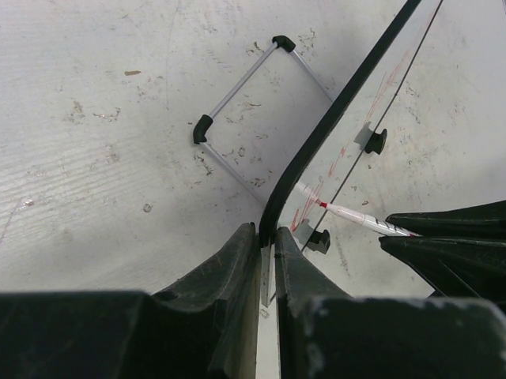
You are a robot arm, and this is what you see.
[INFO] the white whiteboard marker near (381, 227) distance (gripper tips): 12.8 cm
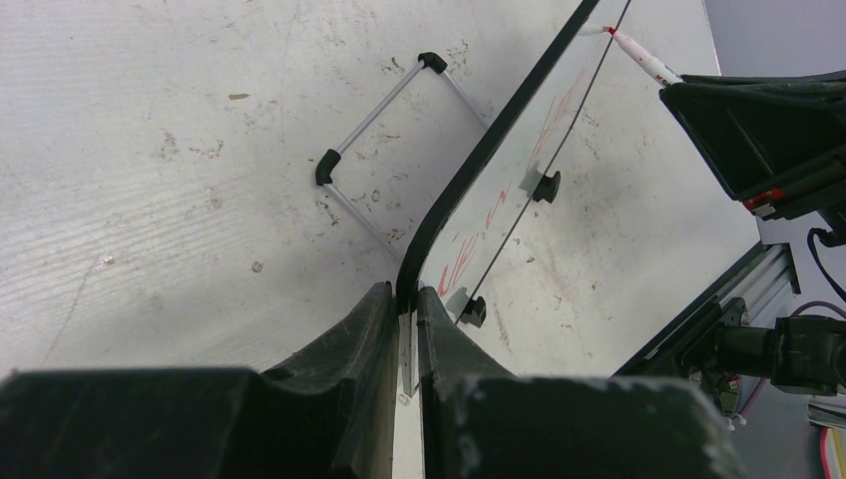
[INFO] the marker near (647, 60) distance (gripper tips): 23.8 cm
